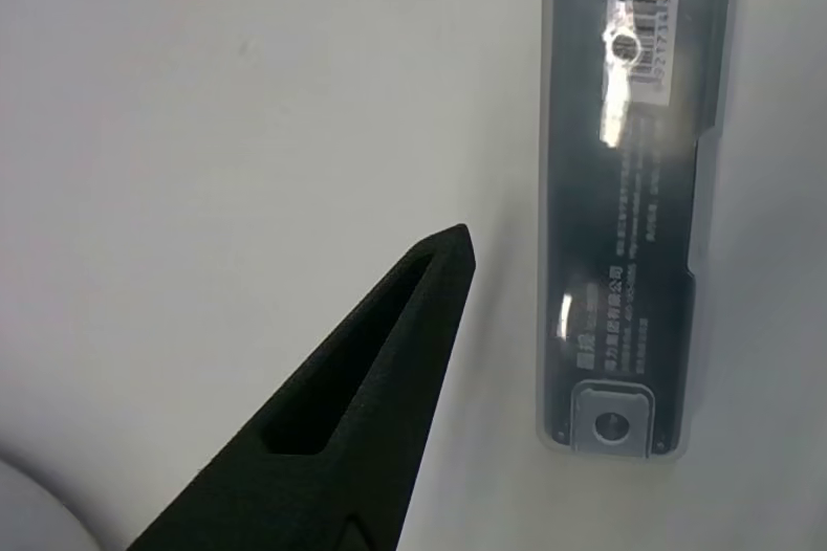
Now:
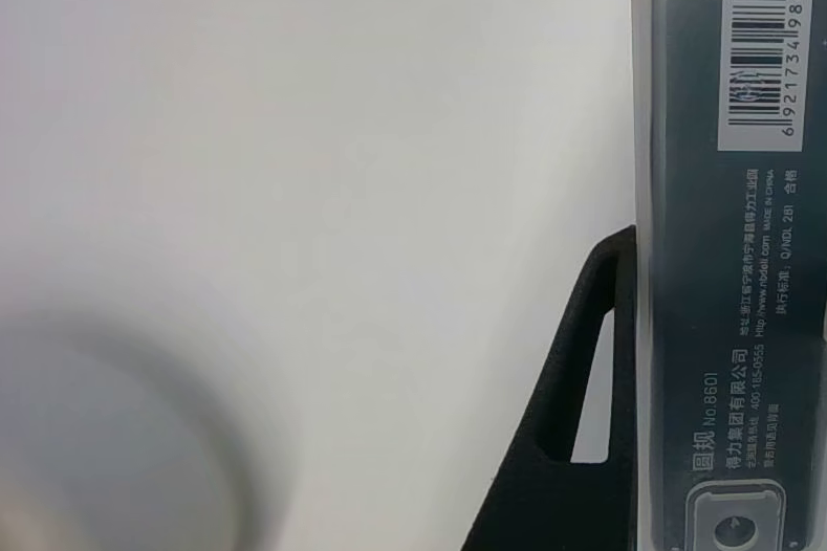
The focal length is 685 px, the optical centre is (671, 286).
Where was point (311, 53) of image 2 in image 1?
[114, 108]
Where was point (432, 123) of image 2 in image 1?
[256, 170]
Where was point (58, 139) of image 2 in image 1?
out of view
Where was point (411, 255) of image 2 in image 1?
[260, 312]
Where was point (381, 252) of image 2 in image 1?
[228, 313]
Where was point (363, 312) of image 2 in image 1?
[221, 377]
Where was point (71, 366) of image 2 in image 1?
out of view
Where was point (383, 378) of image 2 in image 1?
hidden
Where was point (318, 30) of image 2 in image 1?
[115, 82]
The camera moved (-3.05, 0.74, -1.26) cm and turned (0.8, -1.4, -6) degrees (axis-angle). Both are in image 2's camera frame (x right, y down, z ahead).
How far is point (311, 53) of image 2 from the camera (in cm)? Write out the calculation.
Match in image 1: (114, 108)
Lens distortion: small
Without the rotation = (114, 108) rotated by (-0.8, 1.4, 6) degrees = (164, 66)
Shift in x = 164 − 311 = -147 px
Pixels from centre = 164 − 671 = -507 px
Depth = (focal length × move right − pixels from centre × move ahead) / shift = (685 × (-3.05) − (-507) × (-1.26)) / (-147) = (-2089.25 − 638.82) / (-147) = -2728.07 / (-147) = 18.6 cm
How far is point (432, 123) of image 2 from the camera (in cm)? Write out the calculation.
Match in image 1: (256, 170)
Lens distortion: small
Without the rotation = (256, 170) rotated by (-0.8, 1.4, 6) degrees = (293, 140)
Shift in x = 293 − 432 = -139 px
Pixels from centre = 293 − 671 = -378 px
Depth = (focal length × move right − pixels from centre × move ahead) / shift = (685 × (-3.05) − (-378) × (-1.26)) / (-139) = (-2089.25 − 476.28) / (-139) = -2565.53 / (-139) = 18.5 cm
